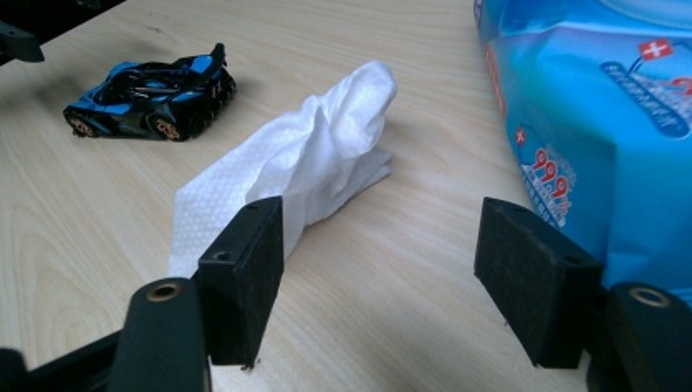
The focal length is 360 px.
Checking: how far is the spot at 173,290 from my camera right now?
6.6cm

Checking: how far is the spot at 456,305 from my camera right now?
13.0cm

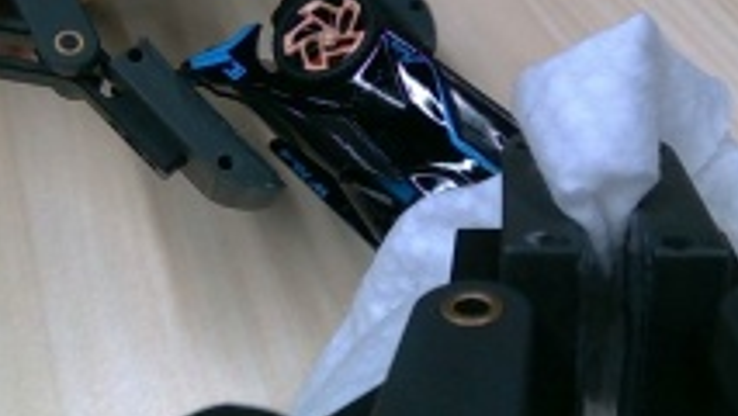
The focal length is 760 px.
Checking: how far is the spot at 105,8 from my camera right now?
26.9cm

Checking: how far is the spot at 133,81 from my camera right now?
15.4cm

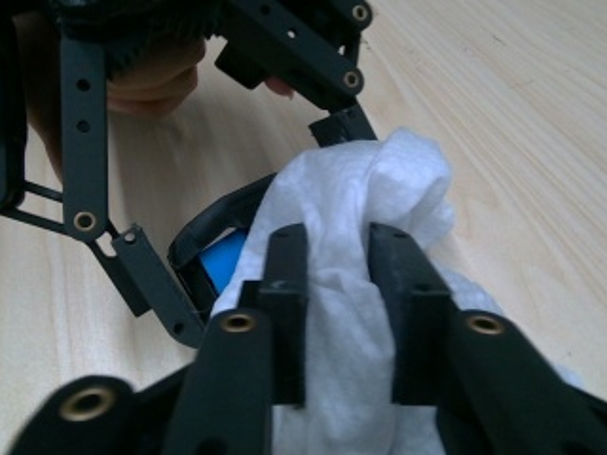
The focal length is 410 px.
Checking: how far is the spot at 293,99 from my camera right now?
21.8cm

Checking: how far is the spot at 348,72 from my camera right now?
13.2cm

